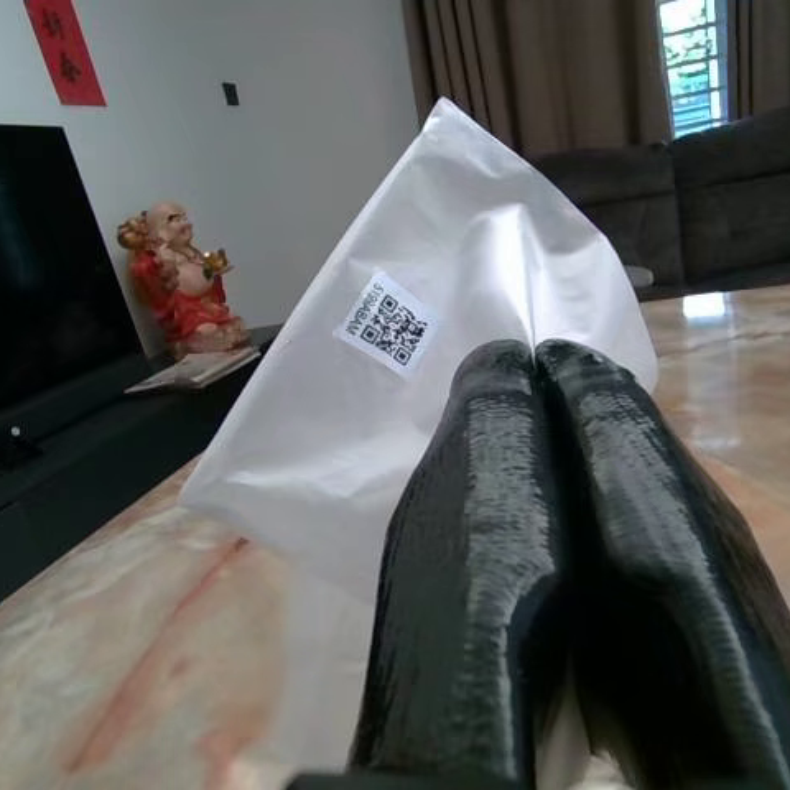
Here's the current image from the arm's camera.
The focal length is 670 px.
- open gripper how much for the small QR label? Answer in a sentence.
- Width-wise, the small QR label comes in at 1.5 centimetres.
- What is the distance between the small QR label @ 389,325 and the white mailer bag @ 464,254, measured point to point? Answer in a sentence.
- As the crow flies, the small QR label @ 389,325 to the white mailer bag @ 464,254 is 2.3 centimetres.
